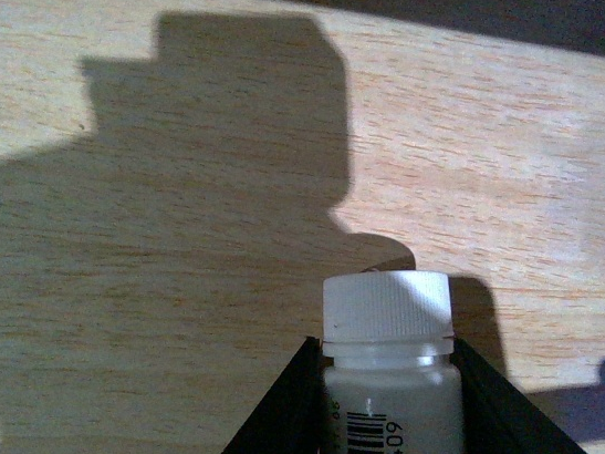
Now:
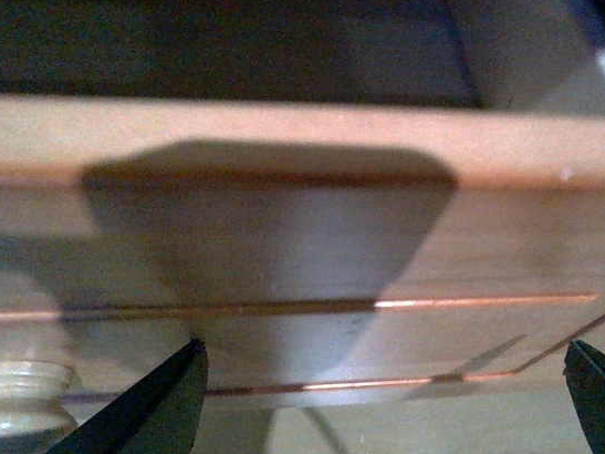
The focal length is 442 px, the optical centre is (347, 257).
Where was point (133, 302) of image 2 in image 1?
moved
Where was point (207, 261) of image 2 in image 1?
moved
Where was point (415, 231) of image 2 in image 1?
moved
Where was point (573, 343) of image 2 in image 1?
on the gripper
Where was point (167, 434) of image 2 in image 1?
on the gripper
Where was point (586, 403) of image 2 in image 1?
on the gripper
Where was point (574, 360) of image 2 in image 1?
on the gripper
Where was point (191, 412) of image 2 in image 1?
on the gripper
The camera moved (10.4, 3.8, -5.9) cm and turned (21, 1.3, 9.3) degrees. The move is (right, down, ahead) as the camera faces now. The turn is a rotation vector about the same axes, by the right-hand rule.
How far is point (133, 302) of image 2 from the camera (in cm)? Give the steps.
Same point in image 1: it moved, so can't triangulate
Depth ≈ 8.1 cm
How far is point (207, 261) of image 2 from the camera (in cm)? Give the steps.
Same point in image 1: it moved, so can't triangulate
Depth ≈ 7.0 cm
